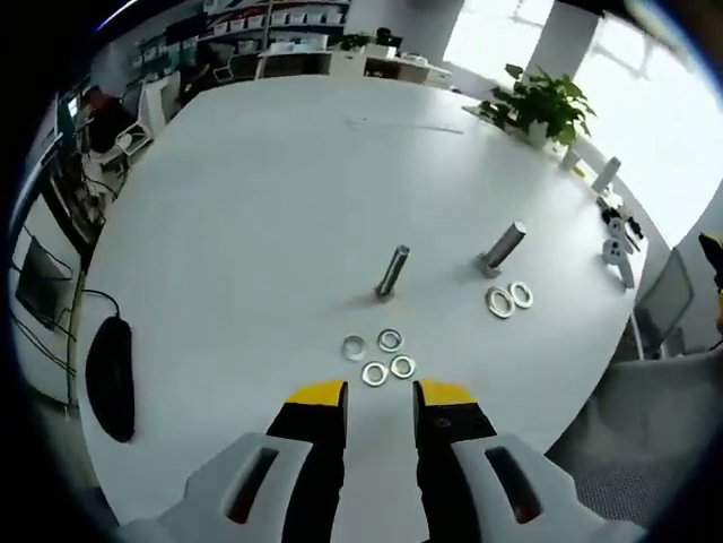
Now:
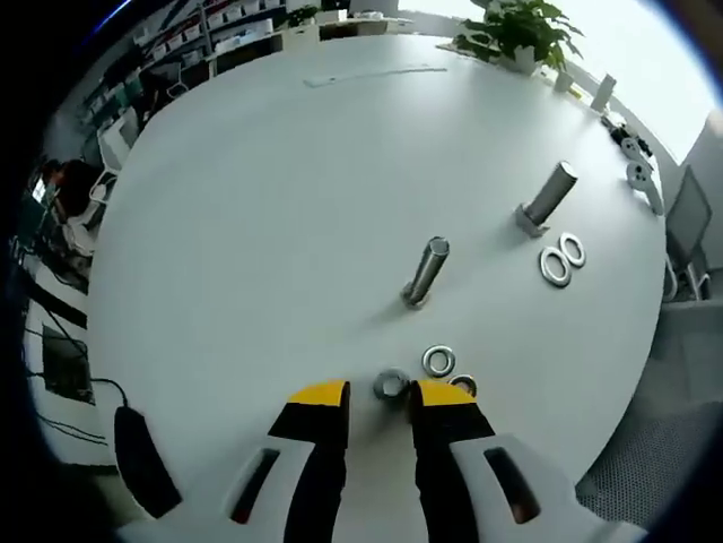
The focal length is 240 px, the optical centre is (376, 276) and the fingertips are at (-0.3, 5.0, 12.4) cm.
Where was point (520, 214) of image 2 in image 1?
[479, 259]
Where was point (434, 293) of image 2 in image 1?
[397, 294]
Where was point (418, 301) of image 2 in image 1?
[384, 295]
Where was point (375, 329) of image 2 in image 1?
[341, 313]
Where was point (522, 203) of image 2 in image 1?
[483, 251]
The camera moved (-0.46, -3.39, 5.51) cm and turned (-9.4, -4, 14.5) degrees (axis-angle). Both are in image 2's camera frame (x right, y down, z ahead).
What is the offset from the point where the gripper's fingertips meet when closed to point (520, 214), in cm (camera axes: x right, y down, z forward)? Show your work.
Match in image 1: (479, 259)
Lens distortion: too large to triangulate
Depth ≈ 16.6 cm
Right of the camera ≈ 11.7 cm
Down from the camera ≈ -5.1 cm
From the fingertips = (right, down, depth) - fingertips = (11.7, -5.1, 16.6) - (-0.3, 5.0, 12.4) = (12.0, -10.1, 4.2) cm
Would closing now pinch that exact spot? no
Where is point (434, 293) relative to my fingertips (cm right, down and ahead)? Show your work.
Match in image 1: (397, 294)
Lens distortion: small
Corrected for the turn = (397, 294) rotated by (9.4, 4, -14.5) degrees = (413, 247)
Shift in y = 247 - 293 = -46 px
Pixels from centre = 247 - 276 = -29 px
Depth = (focal length × move down - pixels from centre × move ahead) / shift = (240 × (-3.39) - (-29) × 5.51) / (-46) = (-813.6 - (-159.79)) / (-46) = -653.81 / (-46) = 14.2 cm
Right of the camera = (x - centre x) × depth / focal length = (434 - 376) × 14.2 / 240 = 3.4 cm
Down from the camera = (y - centre y) × depth / focal length = (293 - 276) × 14.2 / 240 = 1.0 cm
From the fingertips = (right, down, depth) - fingertips = (3.4, 1.0, 14.2) - (-0.3, 5.0, 12.4) = (3.7, -4.0, 1.8) cm
Would closing now pinch that exact spot? no
